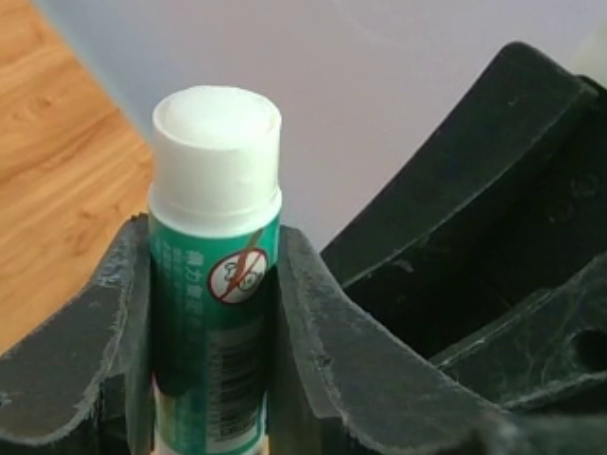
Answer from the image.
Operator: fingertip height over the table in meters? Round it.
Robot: The tips are 0.42 m up.
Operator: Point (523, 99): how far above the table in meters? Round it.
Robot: It's 0.46 m up.
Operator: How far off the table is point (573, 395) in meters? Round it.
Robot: Its height is 0.45 m.
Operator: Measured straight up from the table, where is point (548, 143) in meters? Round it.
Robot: Its height is 0.46 m.
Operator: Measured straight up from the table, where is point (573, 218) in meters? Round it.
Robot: Its height is 0.46 m.
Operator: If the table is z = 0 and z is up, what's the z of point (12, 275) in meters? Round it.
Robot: Its height is 0.00 m.
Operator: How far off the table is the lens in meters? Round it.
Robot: It's 0.51 m up.
